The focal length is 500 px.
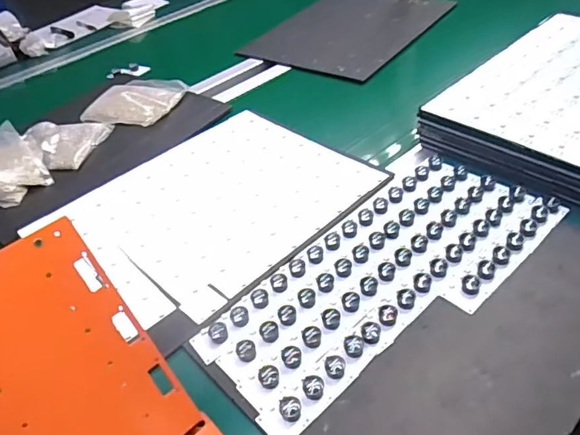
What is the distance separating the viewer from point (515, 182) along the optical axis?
2.466 ft

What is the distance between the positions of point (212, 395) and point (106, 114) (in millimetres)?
671

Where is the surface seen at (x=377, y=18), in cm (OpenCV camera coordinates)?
(21.6, -49.2, 123.2)

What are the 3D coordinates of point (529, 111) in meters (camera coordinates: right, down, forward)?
(0.370, -0.164, 0.772)

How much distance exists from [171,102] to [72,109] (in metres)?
0.218

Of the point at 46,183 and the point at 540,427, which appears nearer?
the point at 540,427

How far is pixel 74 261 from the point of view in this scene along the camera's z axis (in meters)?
0.450

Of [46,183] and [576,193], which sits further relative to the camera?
[46,183]

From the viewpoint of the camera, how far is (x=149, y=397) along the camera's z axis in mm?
464

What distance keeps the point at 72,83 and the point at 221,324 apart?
1.055 meters

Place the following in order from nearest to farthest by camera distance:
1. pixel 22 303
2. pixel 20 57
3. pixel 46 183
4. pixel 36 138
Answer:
pixel 22 303 < pixel 46 183 < pixel 36 138 < pixel 20 57

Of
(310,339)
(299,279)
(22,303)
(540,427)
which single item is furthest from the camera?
(299,279)

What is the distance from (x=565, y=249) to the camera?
0.639 m

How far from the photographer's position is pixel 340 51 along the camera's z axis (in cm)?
116.2

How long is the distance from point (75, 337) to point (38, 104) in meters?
1.069

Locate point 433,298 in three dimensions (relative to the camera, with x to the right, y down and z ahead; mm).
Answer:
(175, 99, 608)

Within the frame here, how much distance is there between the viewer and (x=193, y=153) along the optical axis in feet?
2.915

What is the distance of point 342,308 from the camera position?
609 mm

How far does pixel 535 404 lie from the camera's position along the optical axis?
0.498m

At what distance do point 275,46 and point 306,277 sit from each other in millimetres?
721

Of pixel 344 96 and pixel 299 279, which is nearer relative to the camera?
pixel 299 279

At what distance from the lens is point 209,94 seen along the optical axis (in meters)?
1.054

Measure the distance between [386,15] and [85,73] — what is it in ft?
2.711
